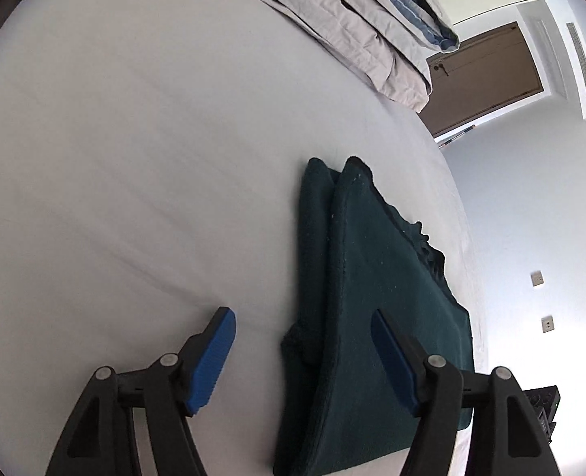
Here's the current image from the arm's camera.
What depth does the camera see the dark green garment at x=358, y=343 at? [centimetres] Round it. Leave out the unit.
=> 15
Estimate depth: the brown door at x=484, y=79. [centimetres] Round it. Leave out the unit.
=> 159
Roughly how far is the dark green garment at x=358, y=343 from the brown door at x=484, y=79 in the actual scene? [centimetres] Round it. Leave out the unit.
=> 295
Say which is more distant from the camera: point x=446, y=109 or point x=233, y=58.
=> point x=446, y=109
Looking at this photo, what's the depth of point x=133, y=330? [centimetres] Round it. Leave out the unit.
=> 8
